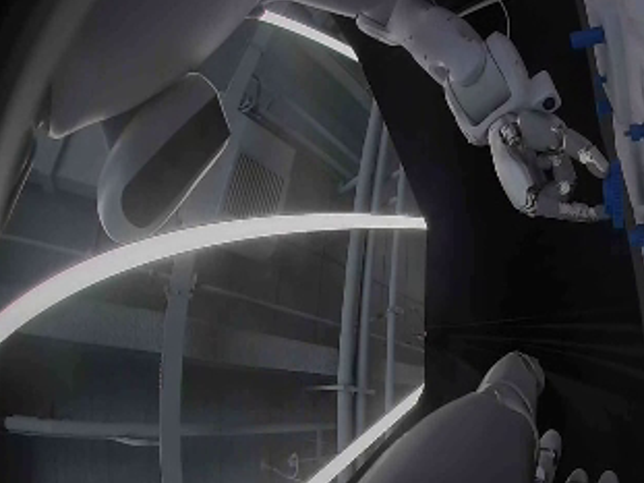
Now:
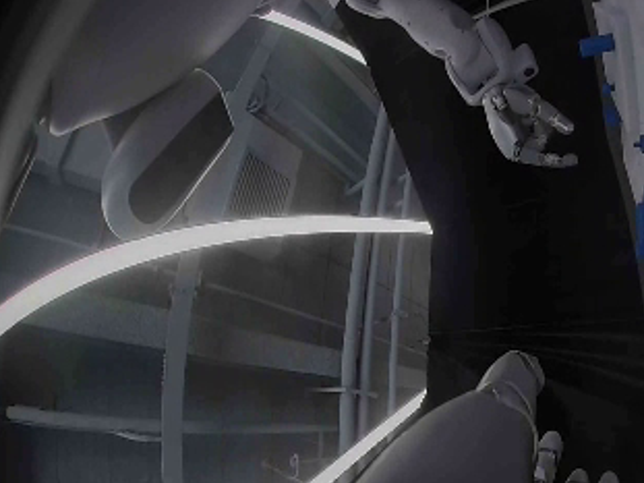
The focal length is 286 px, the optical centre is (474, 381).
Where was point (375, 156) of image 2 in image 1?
[369, 152]
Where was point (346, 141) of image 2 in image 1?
[339, 138]
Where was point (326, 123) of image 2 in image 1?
[318, 121]
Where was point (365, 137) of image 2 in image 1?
[358, 134]
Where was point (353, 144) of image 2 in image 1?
[345, 140]
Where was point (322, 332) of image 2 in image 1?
[317, 331]
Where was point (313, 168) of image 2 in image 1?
[307, 167]
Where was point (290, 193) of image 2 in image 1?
[284, 192]
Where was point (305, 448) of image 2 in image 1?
[303, 447]
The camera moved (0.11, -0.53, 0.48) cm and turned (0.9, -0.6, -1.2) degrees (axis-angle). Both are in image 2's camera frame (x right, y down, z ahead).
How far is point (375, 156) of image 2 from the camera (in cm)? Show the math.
Same point in image 1: (369, 152)
Lens distortion: too large to triangulate
Depth ≈ 248.4 cm
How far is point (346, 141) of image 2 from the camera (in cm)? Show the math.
Same point in image 1: (339, 138)
Lens distortion: too large to triangulate
Depth ≈ 254.8 cm
